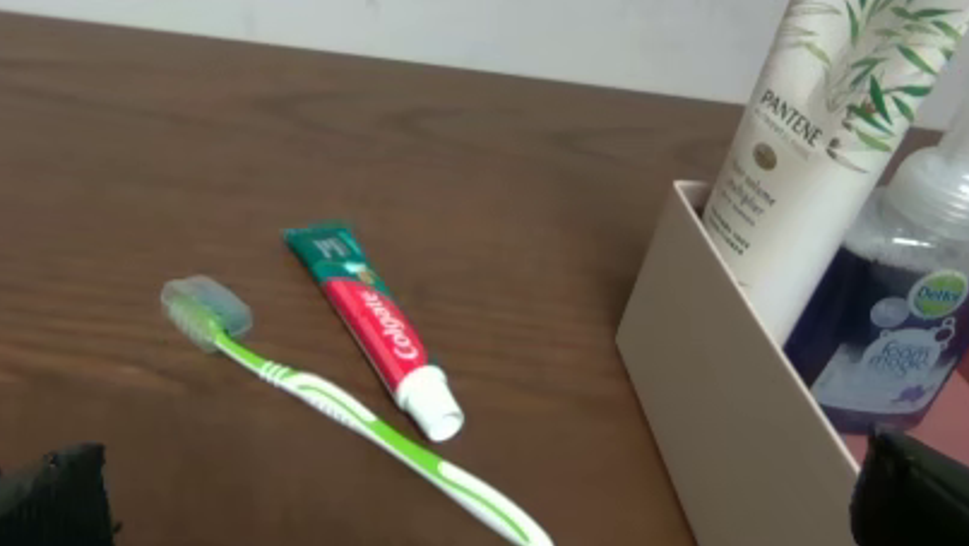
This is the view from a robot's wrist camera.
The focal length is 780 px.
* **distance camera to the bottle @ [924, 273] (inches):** 11.8
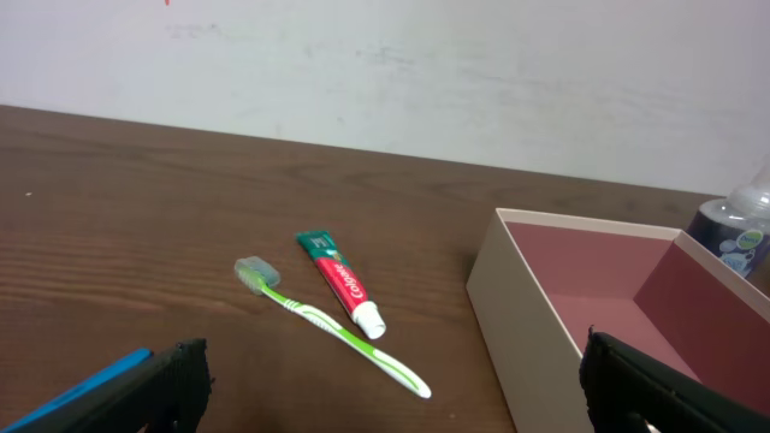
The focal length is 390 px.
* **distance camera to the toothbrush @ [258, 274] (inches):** 12.8
